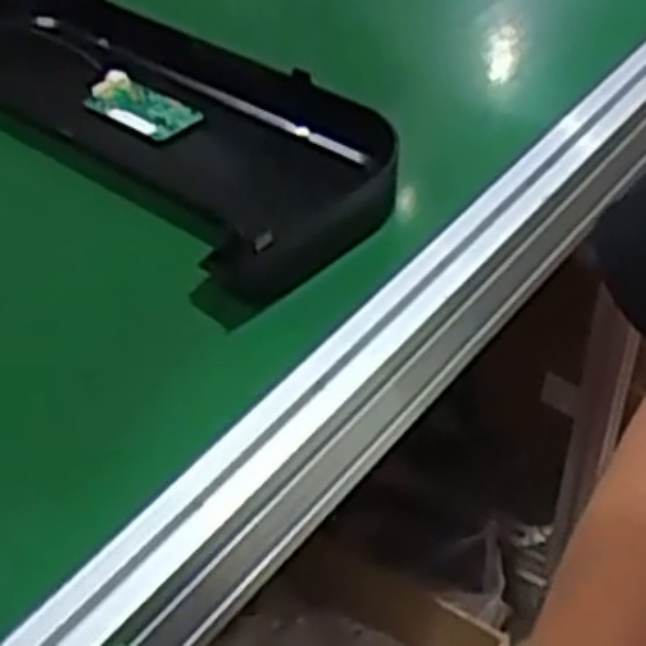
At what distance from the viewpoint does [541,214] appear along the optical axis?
777 millimetres

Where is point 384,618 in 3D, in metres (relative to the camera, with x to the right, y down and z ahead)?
(0.067, 0.322, 1.175)

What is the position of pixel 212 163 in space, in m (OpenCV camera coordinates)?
(-0.082, -0.117, 0.818)

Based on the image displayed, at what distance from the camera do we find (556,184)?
79.9 cm

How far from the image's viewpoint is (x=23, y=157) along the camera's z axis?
0.839 meters

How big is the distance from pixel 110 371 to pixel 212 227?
118 millimetres

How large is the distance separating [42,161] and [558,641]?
24.13 inches

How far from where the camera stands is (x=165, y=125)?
2.822 ft

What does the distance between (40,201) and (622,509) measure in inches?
22.23

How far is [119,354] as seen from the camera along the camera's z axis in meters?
0.722

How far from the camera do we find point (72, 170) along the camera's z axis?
0.817m

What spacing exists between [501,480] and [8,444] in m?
0.898

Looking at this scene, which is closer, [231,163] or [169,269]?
[169,269]

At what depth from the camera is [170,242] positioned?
0.739m

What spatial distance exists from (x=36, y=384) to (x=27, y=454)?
1.93 inches

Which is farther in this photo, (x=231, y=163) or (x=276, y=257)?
(x=231, y=163)

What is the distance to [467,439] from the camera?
1.474m

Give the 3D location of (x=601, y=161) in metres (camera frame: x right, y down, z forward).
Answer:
(0.207, -0.119, 0.838)

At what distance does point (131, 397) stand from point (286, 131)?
249 millimetres

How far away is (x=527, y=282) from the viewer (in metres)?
0.795
